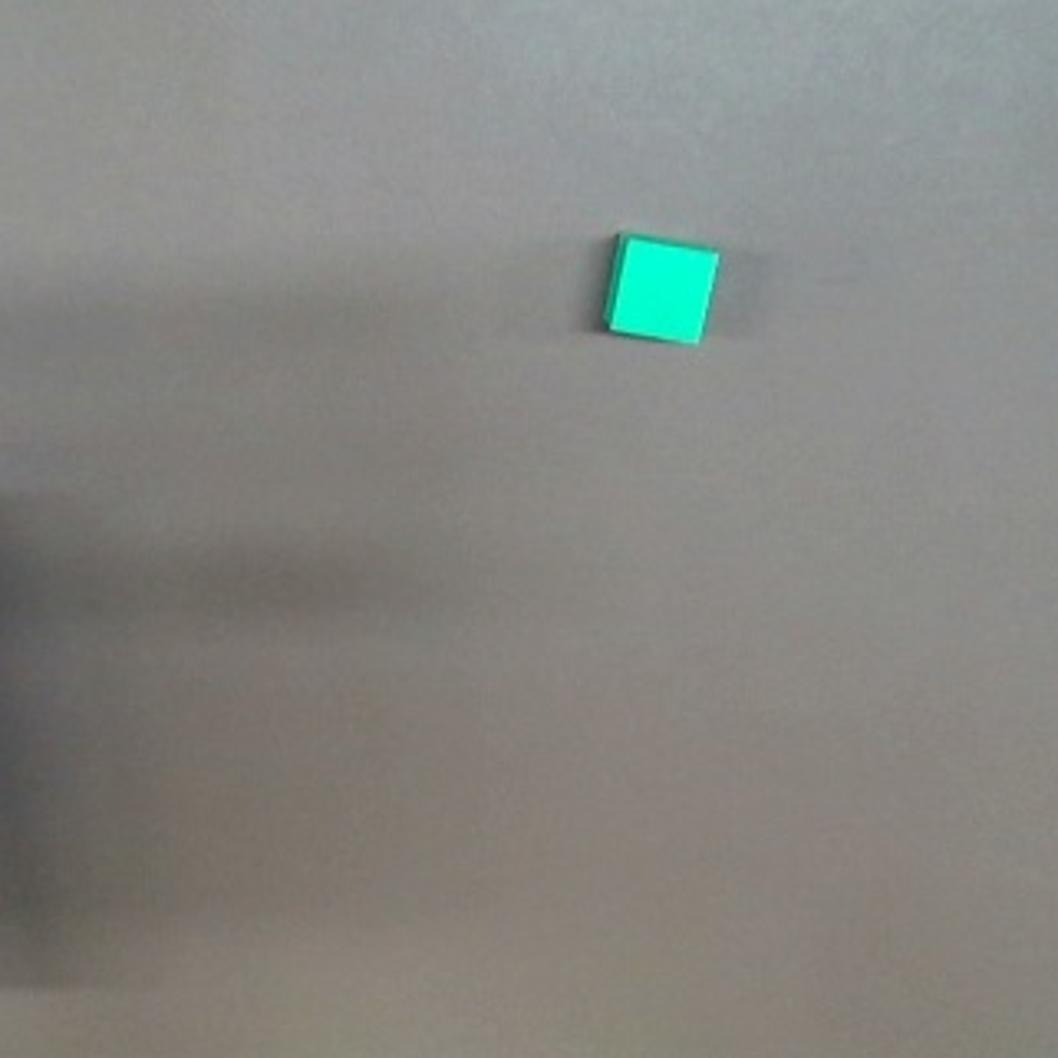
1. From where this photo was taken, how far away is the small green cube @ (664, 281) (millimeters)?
around 489mm
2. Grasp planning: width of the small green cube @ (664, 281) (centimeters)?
around 3.7cm
